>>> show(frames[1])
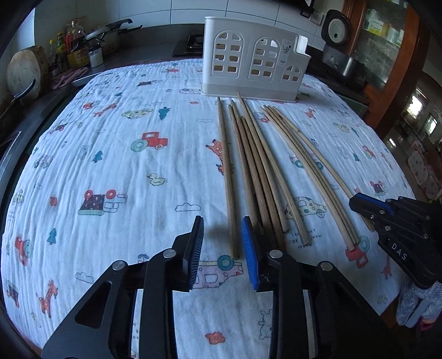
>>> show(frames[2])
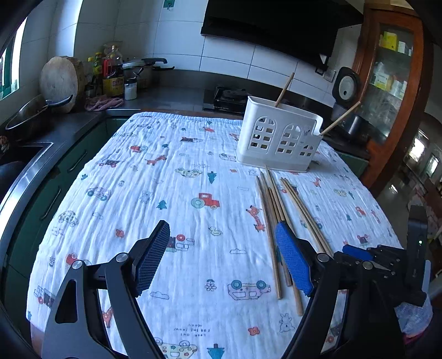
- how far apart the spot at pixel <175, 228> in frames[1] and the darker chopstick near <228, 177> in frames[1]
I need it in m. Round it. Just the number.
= 0.07
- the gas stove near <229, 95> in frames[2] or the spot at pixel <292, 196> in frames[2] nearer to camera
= spot at pixel <292, 196> in frames[2]
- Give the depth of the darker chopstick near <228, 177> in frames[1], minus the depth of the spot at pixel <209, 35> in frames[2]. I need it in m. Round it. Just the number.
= -0.63
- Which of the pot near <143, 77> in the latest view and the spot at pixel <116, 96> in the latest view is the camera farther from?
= pot near <143, 77> in the latest view
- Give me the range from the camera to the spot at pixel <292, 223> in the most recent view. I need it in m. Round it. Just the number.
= 0.27
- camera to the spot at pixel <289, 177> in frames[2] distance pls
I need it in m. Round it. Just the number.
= 0.37
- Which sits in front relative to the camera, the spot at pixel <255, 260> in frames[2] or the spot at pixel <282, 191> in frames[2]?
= spot at pixel <255, 260> in frames[2]
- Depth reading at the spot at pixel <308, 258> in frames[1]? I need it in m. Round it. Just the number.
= 0.12
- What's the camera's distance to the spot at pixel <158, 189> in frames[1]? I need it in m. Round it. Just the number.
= 0.15
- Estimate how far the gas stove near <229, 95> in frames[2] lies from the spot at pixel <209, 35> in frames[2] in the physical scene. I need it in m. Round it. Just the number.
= 0.49
